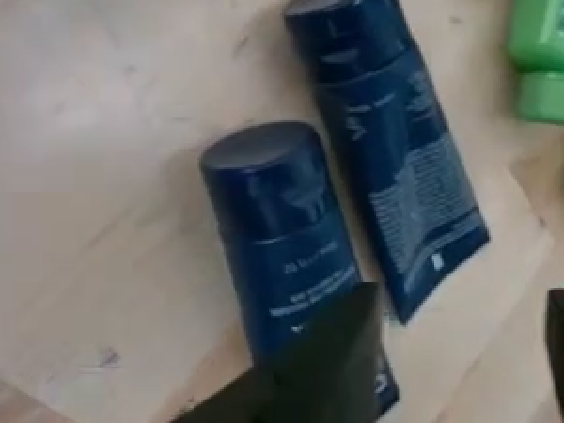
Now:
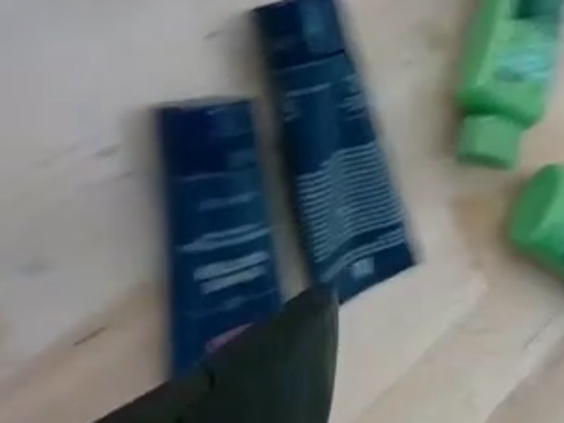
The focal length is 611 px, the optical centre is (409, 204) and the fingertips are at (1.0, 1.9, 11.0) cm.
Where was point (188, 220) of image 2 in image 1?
[273, 284]
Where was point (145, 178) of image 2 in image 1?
[204, 233]
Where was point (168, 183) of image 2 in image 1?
[239, 246]
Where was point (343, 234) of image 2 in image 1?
[418, 235]
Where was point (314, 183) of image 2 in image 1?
[389, 199]
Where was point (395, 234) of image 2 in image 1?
[470, 219]
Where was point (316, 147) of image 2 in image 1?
[388, 161]
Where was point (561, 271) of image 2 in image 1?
out of view
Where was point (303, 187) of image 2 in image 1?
[377, 204]
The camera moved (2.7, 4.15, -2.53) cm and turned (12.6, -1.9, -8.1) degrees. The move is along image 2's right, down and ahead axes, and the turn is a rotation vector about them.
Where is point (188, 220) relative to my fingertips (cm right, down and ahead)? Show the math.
In image 1: (273, 284)
Lens distortion: small
Without the rotation = (273, 284) rotated by (-12.6, 1.9, 8.1) degrees = (268, 405)
Shift in y = 405 - 220 = 185 px
Pixels from centre = 405 - 204 = 201 px
Depth = (focal length · move down - pixels from centre · move ahead) / shift = (611 · 4.15 - 201 · (-2.53)) / 185 = (2535.65 - (-508.53)) / 185 = 3044.18 / 185 = 16.5 cm
Right of the camera = (x - centre x) · depth / focal length = (188 - 409) · 16.5 / 611 = -6.0 cm
Down from the camera = (y - centre y) · depth / focal length = (220 - 204) · 16.5 / 611 = 0.4 cm
Offset = (right, down, depth) - fingertips = (-6.0, 0.4, 16.5) - (1.0, 1.9, 11.0) = (-7.0, -1.5, 5.5) cm
Is that point where the fingertips would close? no
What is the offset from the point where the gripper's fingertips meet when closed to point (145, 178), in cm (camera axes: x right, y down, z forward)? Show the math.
In image 1: (204, 233)
Lens distortion: small
Without the rotation = (204, 233) rotated by (-12.6, 1.9, 8.1) degrees = (209, 341)
Shift in y = 341 - 178 = 163 px
Pixels from centre = 341 - 204 = 137 px
Depth = (focal length · move down - pixels from centre · move ahead) / shift = (611 · 4.15 - 137 · (-2.53)) / 163 = (2535.65 - (-346.61)) / 163 = 2882.26 / 163 = 17.7 cm
Right of the camera = (x - centre x) · depth / focal length = (145 - 409) · 17.7 / 611 = -7.6 cm
Down from the camera = (y - centre y) · depth / focal length = (178 - 204) · 17.7 / 611 = -0.8 cm
Offset = (right, down, depth) - fingertips = (-7.6, -0.8, 17.7) - (1.0, 1.9, 11.0) = (-8.6, -2.7, 6.7) cm
Is that point where the fingertips would close? no
